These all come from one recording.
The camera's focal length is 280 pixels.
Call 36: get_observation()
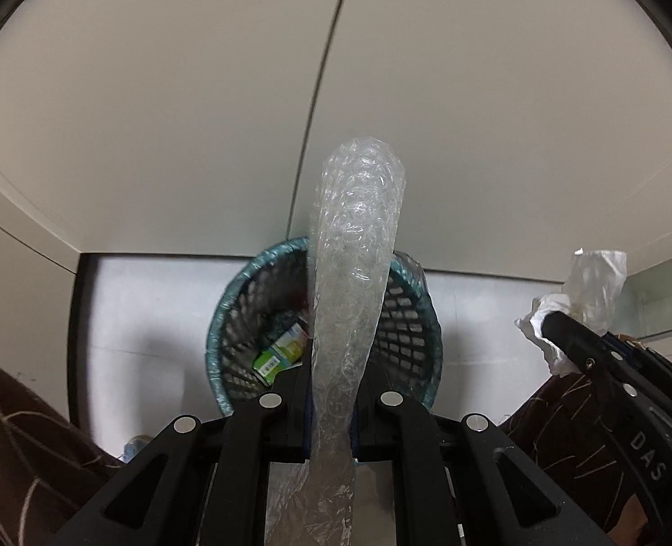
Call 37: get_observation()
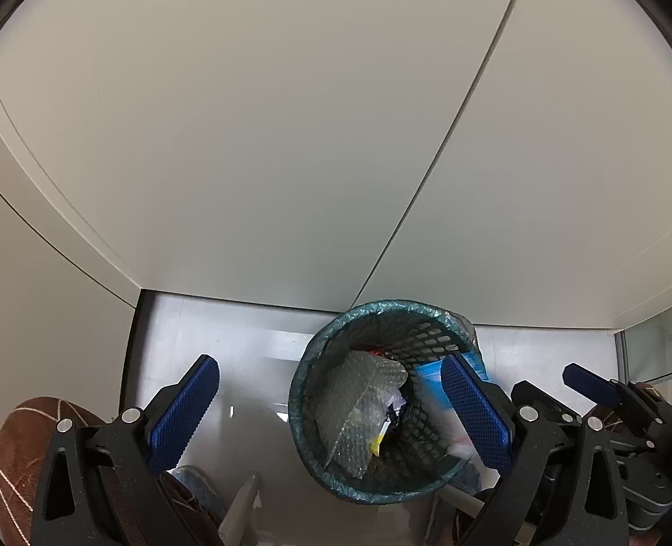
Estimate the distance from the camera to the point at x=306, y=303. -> 474 millimetres
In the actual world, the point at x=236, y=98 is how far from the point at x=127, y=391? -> 654 millimetres
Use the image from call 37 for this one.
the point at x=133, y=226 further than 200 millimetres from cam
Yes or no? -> yes
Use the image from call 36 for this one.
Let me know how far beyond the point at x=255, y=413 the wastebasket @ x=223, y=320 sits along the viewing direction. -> 212 millimetres
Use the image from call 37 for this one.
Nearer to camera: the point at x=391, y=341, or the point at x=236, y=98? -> the point at x=236, y=98
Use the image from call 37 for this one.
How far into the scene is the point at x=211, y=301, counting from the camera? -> 580 millimetres
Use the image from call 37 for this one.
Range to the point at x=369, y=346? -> 482 millimetres
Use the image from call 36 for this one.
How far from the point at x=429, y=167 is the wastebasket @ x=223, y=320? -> 260 millimetres
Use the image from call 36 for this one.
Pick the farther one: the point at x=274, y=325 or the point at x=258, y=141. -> the point at x=274, y=325
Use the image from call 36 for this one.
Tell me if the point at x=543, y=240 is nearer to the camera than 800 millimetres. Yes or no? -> yes
